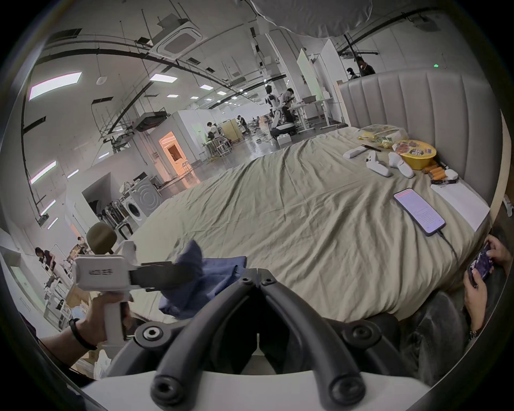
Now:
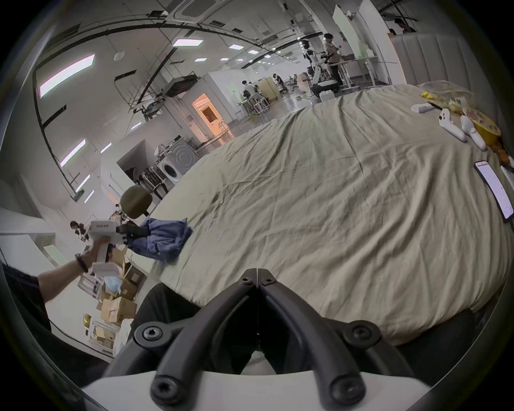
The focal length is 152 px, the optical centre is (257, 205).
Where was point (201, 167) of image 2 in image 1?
[164, 211]
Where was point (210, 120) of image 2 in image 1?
[175, 159]
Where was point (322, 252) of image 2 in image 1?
hidden
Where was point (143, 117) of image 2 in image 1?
[111, 148]
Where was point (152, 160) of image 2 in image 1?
[116, 195]
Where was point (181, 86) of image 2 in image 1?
[151, 121]
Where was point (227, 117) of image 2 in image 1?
[191, 157]
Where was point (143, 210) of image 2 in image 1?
[108, 249]
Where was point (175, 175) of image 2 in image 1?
[138, 214]
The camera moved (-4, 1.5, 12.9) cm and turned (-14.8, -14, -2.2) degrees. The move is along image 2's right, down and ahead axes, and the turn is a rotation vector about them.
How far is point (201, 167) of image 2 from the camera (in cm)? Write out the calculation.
In image 1: (164, 211)
Lens distortion: too large to triangulate
Depth by eye ≈ 108.7 cm
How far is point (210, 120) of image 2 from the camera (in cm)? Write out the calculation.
In image 1: (175, 159)
Lens distortion: too large to triangulate
Depth by eye ≈ 662.4 cm
